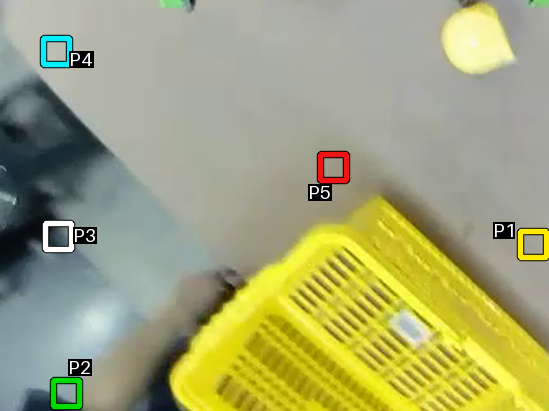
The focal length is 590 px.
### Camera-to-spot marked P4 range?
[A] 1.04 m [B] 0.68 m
B

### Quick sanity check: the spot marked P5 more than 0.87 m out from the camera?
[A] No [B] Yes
A

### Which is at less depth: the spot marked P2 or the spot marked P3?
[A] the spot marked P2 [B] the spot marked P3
B

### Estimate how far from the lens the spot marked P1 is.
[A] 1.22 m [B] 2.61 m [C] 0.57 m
C

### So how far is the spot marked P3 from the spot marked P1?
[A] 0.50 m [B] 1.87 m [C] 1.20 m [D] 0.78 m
B

